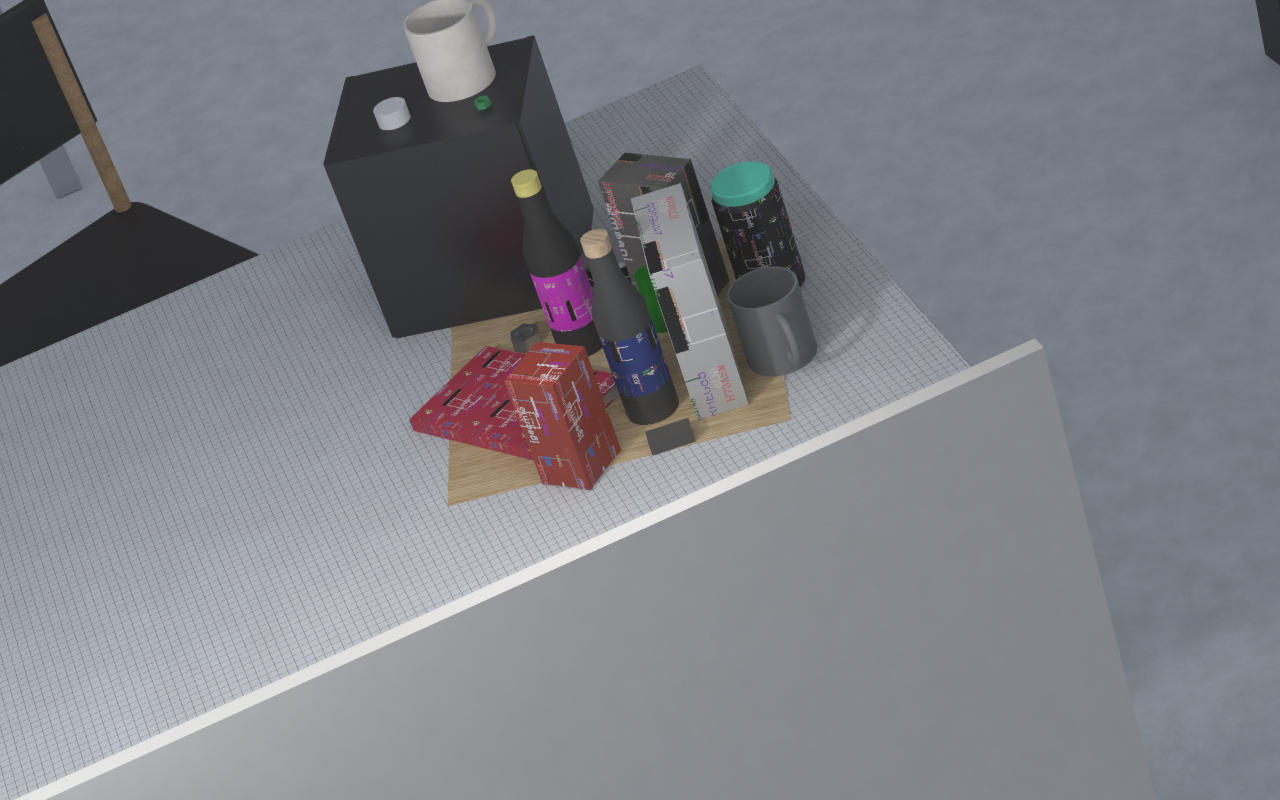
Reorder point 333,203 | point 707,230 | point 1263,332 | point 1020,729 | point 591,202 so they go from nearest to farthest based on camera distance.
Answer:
1. point 1020,729
2. point 707,230
3. point 591,202
4. point 1263,332
5. point 333,203

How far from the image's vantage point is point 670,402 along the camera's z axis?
330.0 cm

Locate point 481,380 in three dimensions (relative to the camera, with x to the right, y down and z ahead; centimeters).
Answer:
(-18.0, -2.2, 343.6)

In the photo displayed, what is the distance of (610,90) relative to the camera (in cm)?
572.7

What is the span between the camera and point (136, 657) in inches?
126.96

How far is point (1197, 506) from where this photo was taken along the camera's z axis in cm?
427.8

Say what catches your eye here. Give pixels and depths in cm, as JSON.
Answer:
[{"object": "bottle", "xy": [628, 336], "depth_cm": 323.6}]

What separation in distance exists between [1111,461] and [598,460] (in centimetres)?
138.2

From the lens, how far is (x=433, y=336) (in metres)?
3.57

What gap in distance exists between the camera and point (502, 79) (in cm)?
349.9

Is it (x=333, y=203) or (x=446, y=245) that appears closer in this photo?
(x=446, y=245)

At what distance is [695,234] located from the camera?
10.627 ft

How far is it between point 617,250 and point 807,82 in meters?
2.07

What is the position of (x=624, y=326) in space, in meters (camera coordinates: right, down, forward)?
(-0.017, -0.079, 3.229)

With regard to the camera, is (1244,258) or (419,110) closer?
(419,110)

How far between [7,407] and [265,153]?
2.25 m

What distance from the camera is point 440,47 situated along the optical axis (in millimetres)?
3448

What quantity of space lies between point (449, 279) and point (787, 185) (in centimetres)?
42.5
